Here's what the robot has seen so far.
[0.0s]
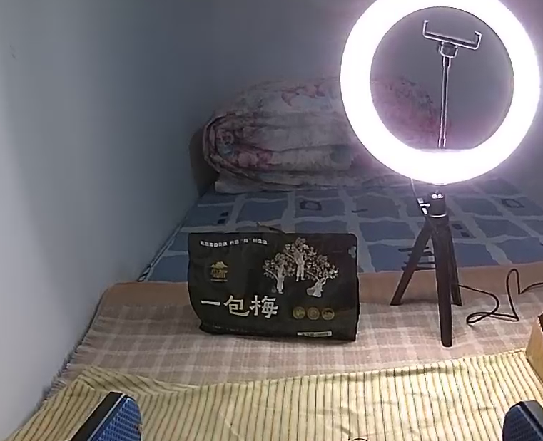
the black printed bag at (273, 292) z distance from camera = 59 centimeters
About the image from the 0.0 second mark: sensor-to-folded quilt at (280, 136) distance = 130 centimeters
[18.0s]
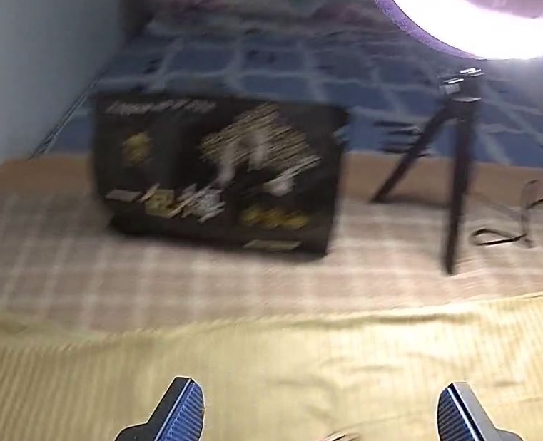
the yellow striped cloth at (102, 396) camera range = 30 centimeters
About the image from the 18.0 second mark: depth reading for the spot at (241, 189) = 40 centimeters
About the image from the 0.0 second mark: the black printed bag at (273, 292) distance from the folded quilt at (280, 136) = 79 centimeters
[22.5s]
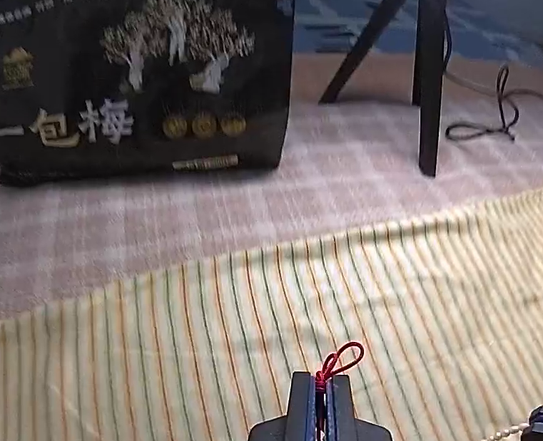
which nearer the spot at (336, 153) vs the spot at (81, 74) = The spot at (81, 74)
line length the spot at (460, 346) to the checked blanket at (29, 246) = 28 centimeters
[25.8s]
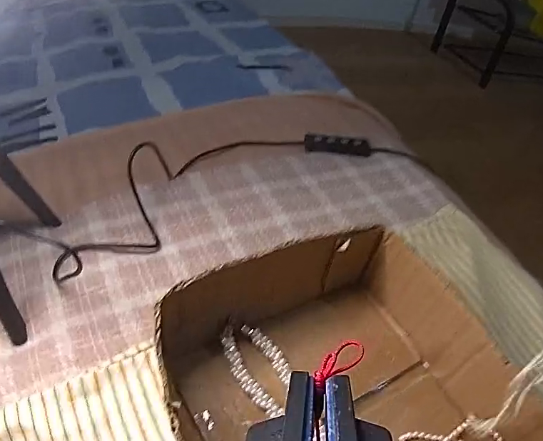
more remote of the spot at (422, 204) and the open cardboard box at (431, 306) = The spot at (422, 204)
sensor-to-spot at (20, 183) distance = 30 centimeters
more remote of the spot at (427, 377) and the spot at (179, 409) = The spot at (427, 377)
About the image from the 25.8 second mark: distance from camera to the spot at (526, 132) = 138 centimeters
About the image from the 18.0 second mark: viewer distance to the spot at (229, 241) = 42 centimeters
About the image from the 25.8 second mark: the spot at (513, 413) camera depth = 22 centimeters
